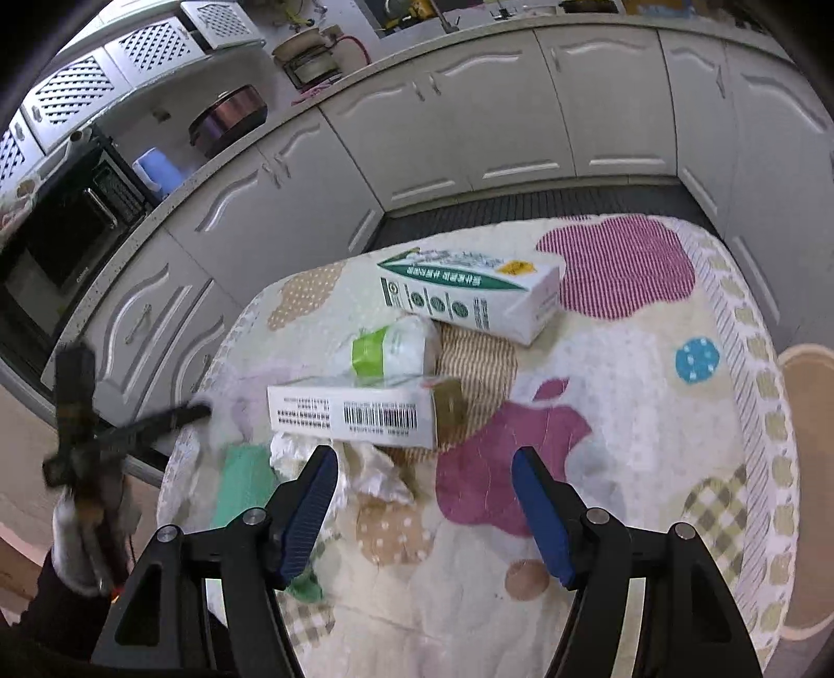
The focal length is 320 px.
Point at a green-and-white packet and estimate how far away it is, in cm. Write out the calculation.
Position in the image: (391, 352)
Opposite edges: (336, 349), (440, 344)
Apparent span = sqrt((440 - 336)**2 + (349 - 344)**2) = 104 px
Real span ~ 7.3 cm
Depth = focal length * real span / apparent span = 320 * 7.3 / 104 = 22.5 cm
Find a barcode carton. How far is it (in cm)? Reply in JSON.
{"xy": [355, 418], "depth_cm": 15.2}
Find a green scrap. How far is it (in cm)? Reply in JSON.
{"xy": [245, 485], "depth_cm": 18.6}
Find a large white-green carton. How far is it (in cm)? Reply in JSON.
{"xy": [469, 298], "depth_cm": 18.1}
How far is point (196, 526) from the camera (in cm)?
23.1
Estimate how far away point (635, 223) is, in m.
0.208
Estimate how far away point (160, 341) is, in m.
0.584
